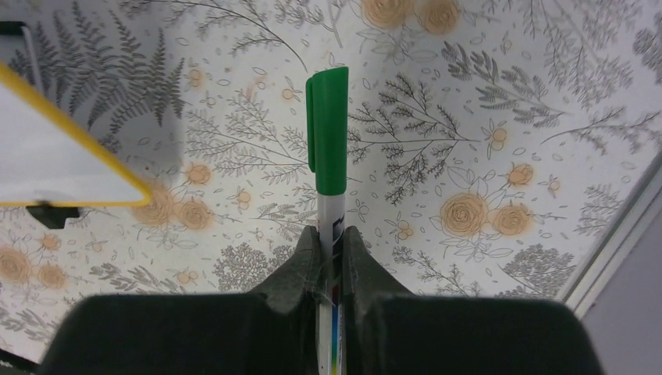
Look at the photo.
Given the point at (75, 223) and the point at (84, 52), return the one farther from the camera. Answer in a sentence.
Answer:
The point at (75, 223) sits farther back.
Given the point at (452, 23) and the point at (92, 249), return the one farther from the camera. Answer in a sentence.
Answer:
The point at (92, 249) sits farther back.
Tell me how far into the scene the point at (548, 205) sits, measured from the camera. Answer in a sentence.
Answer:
It's roughly 28.2cm from the lens.
